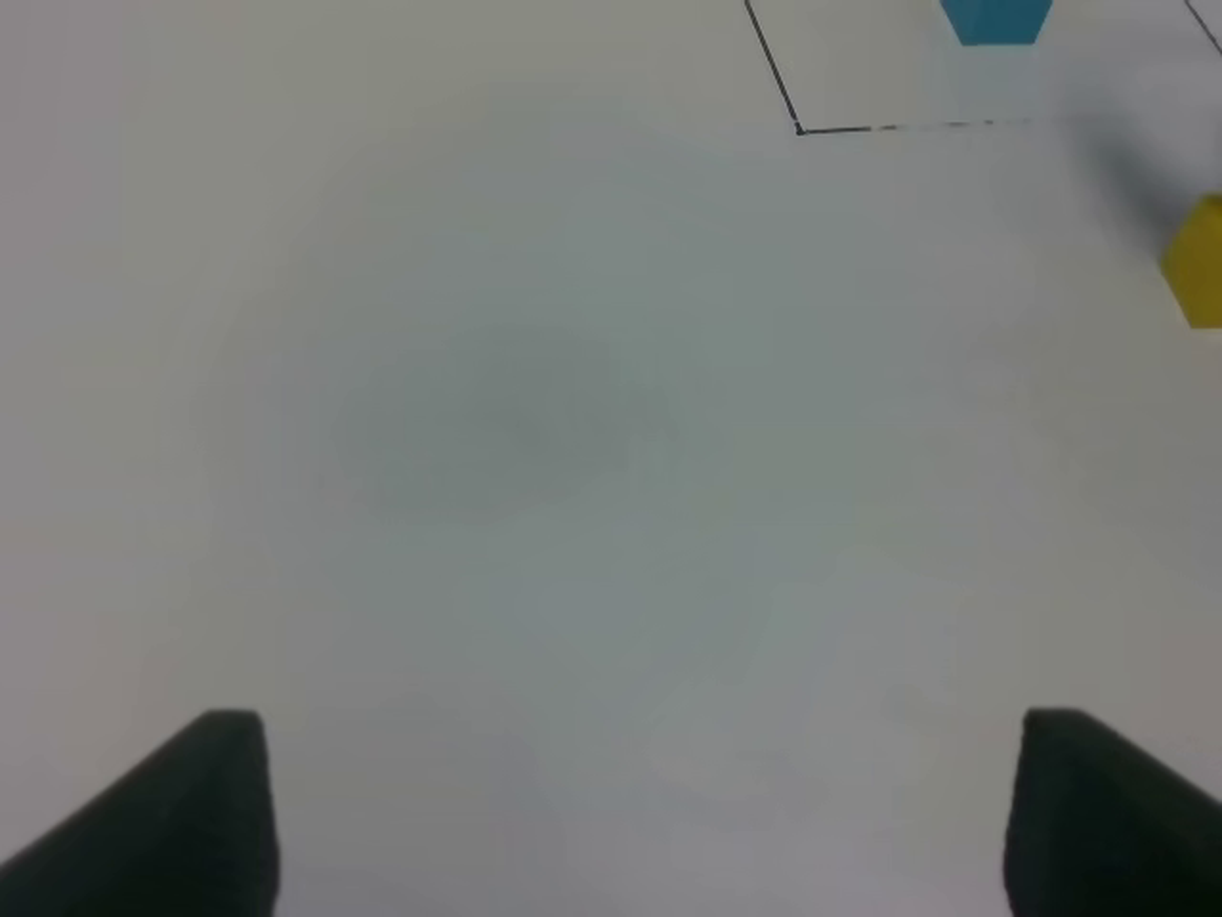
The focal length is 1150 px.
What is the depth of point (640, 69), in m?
0.541
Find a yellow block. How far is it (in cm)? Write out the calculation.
Position in the image: (1194, 253)
Endpoints: (1192, 213), (1192, 325)
Span in the image = 325 - 213 = 112 px
Physical span ~ 4.5 cm
Distance = focal length * physical span / span in the image = 1150 * 4.5 / 112 = 46.2 cm
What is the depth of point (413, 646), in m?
0.372
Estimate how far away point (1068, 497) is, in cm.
42.5
